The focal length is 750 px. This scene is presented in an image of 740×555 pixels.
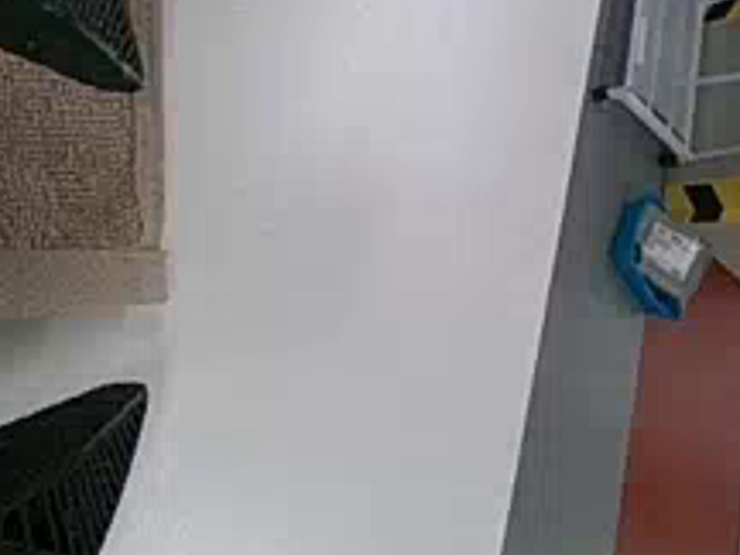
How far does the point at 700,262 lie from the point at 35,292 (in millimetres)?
1992

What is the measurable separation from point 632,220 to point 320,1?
5.769 feet

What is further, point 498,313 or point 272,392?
point 498,313

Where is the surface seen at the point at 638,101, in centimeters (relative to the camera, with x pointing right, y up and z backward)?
(69.6, 45.7, -185.2)

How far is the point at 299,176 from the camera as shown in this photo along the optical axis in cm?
26.3

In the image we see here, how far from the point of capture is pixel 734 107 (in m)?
1.983

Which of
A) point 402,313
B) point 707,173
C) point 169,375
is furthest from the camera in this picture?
point 707,173

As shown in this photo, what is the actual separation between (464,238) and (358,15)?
4.00 inches

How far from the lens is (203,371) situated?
0.238 meters

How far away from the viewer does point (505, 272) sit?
1.097ft

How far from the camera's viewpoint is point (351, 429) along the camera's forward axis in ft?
0.904

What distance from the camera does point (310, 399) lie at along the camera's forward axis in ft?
0.868

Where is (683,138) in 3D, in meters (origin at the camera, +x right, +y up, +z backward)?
(0.891, 0.394, -2.031)

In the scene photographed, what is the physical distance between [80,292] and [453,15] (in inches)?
8.05

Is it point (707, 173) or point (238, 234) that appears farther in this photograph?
point (707, 173)

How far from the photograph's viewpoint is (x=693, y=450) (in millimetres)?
2216

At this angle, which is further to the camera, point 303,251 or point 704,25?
point 704,25

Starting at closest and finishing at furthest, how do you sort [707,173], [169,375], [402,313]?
[169,375]
[402,313]
[707,173]

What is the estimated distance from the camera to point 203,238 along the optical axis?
0.780ft

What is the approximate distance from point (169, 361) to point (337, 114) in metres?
0.109

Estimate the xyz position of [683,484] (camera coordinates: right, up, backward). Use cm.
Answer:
(92.6, -61.0, -216.3)

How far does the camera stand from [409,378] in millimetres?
295

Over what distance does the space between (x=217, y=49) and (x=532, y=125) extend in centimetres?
16.8
